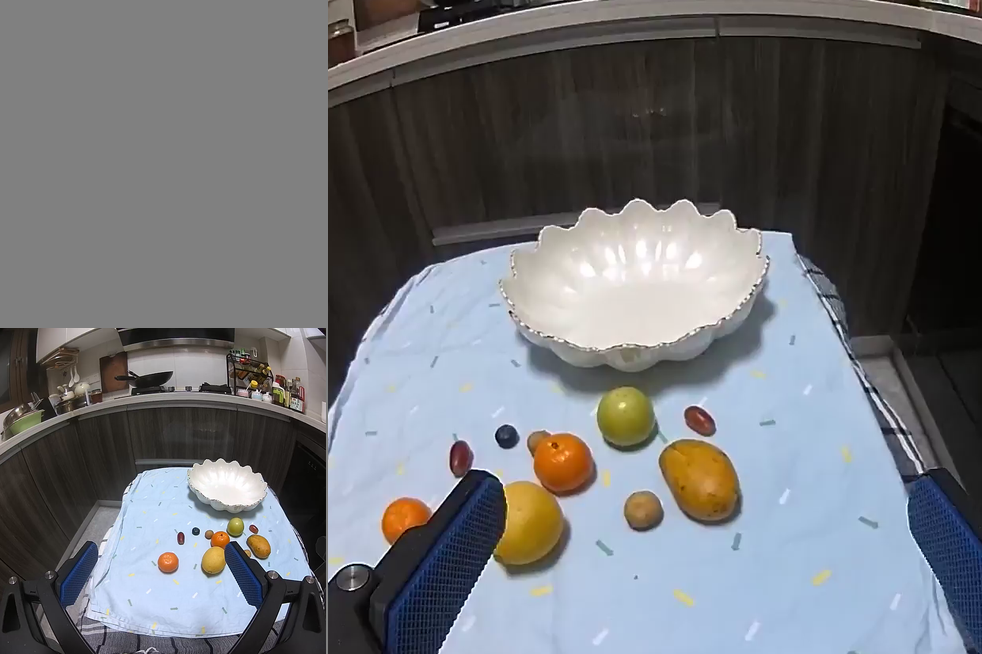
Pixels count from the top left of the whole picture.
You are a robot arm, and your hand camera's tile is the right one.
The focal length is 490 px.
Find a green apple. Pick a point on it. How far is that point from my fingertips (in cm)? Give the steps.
Where the fingertips would meet: at (710, 465), depth: about 12.9 cm
Green apple: at (626, 415), depth: about 38.3 cm
Ahead = object depth - fingertip depth = 38.3 - 12.9 = 25.4 cm
Right of the fingertips: about -6.4 cm
Down from the fingertips: about 3.1 cm
Straight-line distance = sqrt(ahead^2 + right^2 + down^2) = sqrt(25.4^2 + (-6.4)^2 + 3.1^2) = 26.4 cm
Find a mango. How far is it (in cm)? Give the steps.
Position in the image: (700, 480)
Edge pixels: (671, 494), (733, 465)
Apparent size = sqrt((733 - 671)^2 + (494 - 465)^2) = 68 px
Real size: about 4.9 cm
Depth = focal length * real size / apparent size = 490 * 4.9 / 68 = 35.3 cm
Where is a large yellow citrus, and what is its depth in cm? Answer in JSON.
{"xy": [530, 524], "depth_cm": 29.4}
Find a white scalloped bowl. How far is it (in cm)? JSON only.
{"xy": [636, 292], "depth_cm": 57.4}
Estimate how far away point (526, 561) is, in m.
0.30
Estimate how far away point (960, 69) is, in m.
0.65
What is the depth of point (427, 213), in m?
0.84
